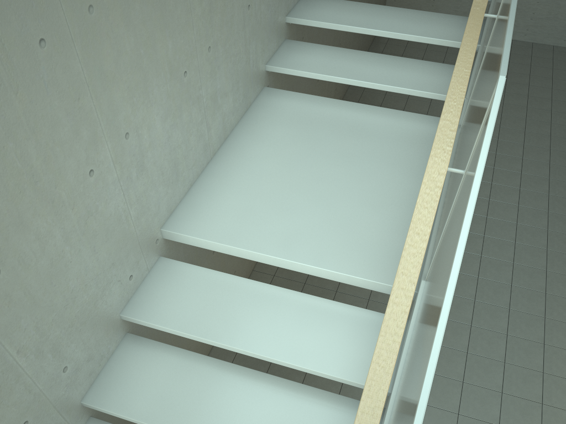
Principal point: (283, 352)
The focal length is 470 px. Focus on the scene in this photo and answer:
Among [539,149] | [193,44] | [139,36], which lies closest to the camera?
[139,36]

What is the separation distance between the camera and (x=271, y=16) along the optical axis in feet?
11.3

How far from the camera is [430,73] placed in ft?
11.6

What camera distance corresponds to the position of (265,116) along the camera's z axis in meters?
3.46

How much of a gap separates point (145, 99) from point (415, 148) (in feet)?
6.08

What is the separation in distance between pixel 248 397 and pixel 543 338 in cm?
315

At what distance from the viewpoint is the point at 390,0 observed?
7.88 metres

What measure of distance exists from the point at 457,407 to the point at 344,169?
211 centimetres

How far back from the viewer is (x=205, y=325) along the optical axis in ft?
8.33

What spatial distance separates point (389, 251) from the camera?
265 centimetres

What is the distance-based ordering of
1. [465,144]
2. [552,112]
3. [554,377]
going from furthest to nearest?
[552,112], [554,377], [465,144]

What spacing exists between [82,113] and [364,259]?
1.52 m

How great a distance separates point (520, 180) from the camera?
5.60m

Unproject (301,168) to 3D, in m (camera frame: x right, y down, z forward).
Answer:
(0.12, -1.22, 3.10)

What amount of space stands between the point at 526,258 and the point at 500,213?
710mm

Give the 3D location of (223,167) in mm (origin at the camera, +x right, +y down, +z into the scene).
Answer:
(-396, -1222, 3100)

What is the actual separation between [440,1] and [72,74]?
8.23 metres

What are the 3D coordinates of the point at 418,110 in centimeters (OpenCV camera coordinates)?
(188, -336, 650)

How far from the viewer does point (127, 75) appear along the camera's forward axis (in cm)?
210

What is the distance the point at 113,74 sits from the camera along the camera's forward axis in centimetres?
201

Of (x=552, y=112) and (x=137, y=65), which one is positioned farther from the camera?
(x=552, y=112)

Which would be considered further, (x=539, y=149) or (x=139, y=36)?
(x=539, y=149)

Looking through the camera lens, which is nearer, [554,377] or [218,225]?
[218,225]
